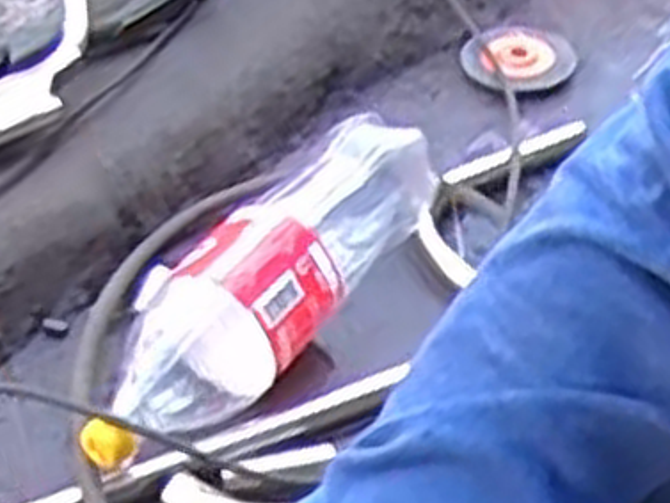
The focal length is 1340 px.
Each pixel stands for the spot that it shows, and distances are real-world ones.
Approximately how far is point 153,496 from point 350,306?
7.99 inches

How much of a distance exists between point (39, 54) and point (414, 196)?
0.31 m

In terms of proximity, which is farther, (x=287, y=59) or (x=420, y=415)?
(x=287, y=59)

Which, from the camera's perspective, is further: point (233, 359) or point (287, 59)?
point (287, 59)

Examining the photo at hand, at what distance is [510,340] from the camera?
16.45 inches

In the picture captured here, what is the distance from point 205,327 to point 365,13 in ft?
1.51

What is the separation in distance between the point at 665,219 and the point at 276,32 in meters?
0.78

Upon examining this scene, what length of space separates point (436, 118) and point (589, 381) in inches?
28.71

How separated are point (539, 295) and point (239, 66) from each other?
0.71m

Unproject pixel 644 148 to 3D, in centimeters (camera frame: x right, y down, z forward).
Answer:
(9.1, -3.1, 40.2)

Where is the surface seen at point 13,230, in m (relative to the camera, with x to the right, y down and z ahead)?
(-0.224, -0.014, 0.920)

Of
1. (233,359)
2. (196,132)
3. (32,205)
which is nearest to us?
(233,359)

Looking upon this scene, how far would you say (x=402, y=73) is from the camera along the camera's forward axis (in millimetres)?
1163

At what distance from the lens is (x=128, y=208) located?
38.20 inches

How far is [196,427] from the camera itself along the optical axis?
829 millimetres

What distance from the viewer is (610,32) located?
1252 millimetres

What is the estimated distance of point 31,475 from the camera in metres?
0.81

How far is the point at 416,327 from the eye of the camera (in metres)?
0.96

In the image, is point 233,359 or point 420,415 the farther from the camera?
point 233,359

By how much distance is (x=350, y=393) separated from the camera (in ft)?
2.80

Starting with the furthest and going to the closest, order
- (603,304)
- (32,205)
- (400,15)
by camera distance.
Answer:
(400,15)
(32,205)
(603,304)

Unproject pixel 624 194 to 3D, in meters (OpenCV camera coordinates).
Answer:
(0.086, -0.017, 0.407)

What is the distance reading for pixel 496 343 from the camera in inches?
16.59
